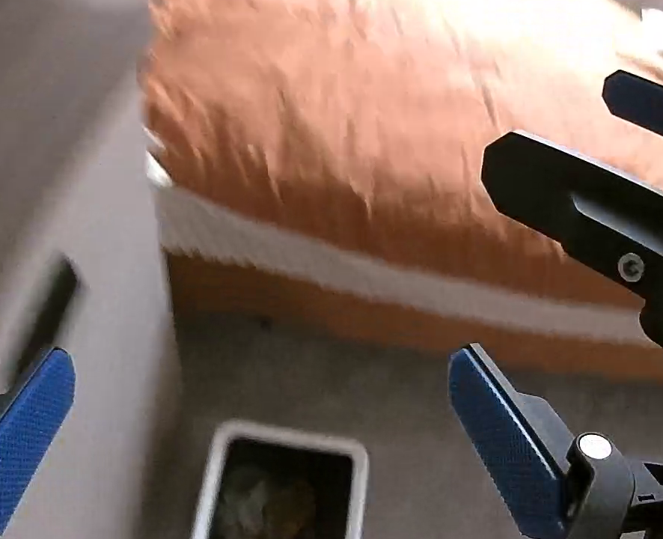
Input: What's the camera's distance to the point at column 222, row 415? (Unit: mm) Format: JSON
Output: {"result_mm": 870}
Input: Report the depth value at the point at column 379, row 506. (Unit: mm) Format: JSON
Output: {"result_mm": 830}
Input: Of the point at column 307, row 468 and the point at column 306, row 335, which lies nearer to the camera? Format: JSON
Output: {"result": "point at column 307, row 468"}
